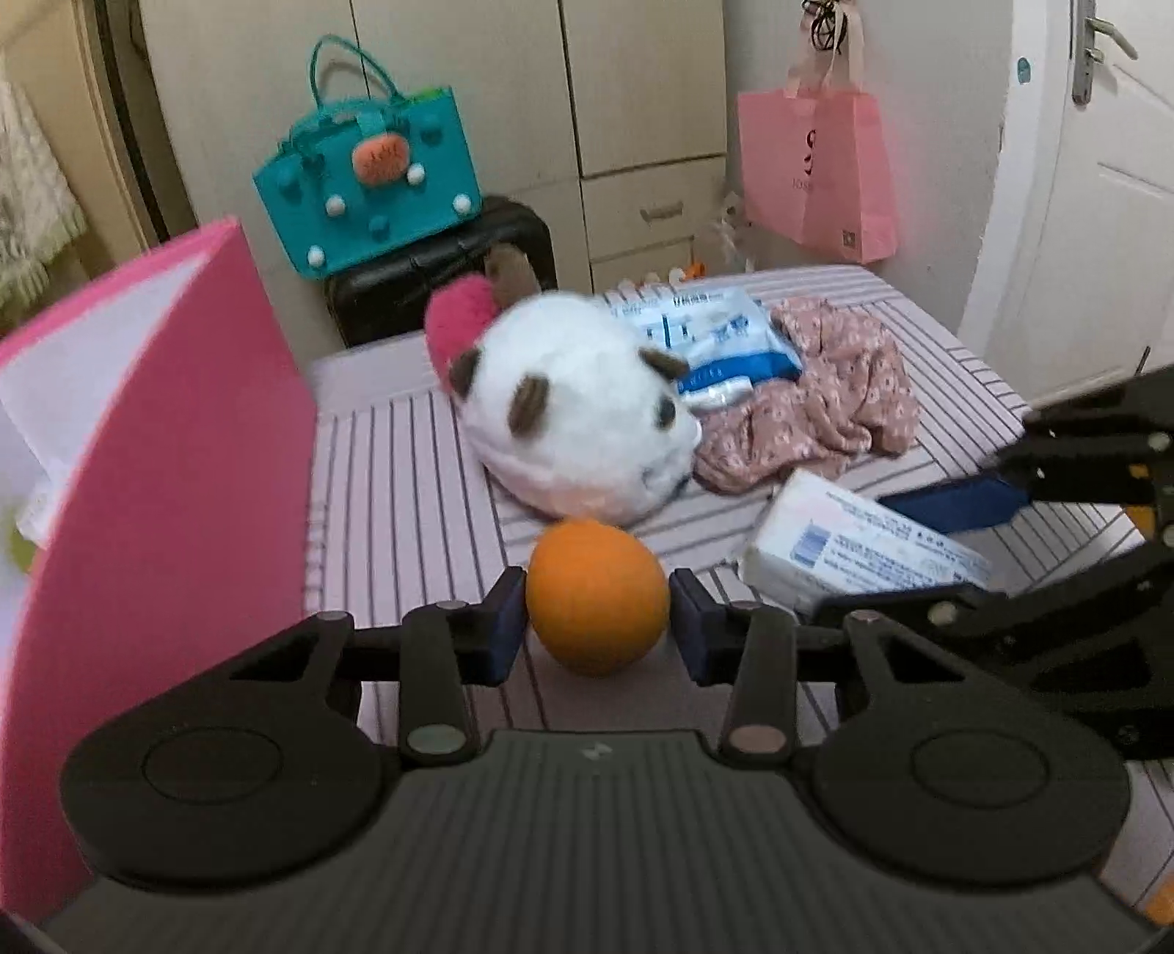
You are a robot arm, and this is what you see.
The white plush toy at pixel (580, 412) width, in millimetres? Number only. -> 80
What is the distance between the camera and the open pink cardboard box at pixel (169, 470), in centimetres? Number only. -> 10.9
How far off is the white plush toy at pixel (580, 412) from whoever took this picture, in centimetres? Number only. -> 14.9
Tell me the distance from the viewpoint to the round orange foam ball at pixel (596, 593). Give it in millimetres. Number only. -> 137
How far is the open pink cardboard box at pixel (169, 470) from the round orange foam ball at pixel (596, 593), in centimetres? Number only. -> 11.6
